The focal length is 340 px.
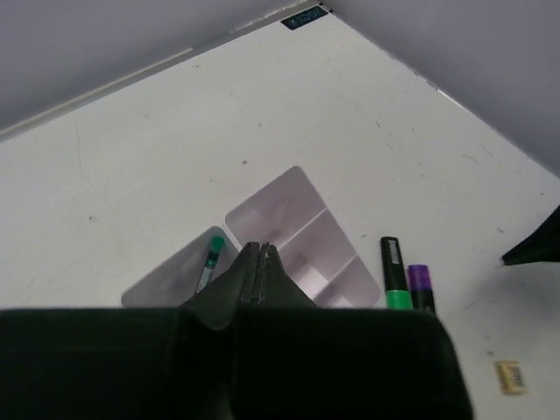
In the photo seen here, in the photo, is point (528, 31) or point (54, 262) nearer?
point (54, 262)

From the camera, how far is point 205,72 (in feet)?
1.80

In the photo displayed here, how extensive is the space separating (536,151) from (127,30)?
2.320 feet

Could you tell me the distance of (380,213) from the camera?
0.47 m

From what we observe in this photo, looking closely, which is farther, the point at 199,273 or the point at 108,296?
the point at 108,296

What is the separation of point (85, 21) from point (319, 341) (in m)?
0.55

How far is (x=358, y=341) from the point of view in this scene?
0.03m

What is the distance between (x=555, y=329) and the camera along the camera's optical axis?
42.4cm

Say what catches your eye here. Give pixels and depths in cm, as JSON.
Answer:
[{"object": "green-tipped pen", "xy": [210, 259], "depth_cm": 29.4}]

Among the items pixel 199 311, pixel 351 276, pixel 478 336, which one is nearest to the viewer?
pixel 199 311

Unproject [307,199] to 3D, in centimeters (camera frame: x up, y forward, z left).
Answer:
(1.3, 34.5, -3.4)

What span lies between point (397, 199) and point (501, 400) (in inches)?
10.34

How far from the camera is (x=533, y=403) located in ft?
1.24

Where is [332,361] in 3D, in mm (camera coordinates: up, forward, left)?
(-14, 31, -5)

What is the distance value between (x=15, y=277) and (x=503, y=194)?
652 mm

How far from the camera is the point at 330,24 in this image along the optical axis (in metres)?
0.66

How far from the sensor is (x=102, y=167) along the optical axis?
0.44 meters

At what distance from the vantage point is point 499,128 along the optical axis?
62.9 centimetres
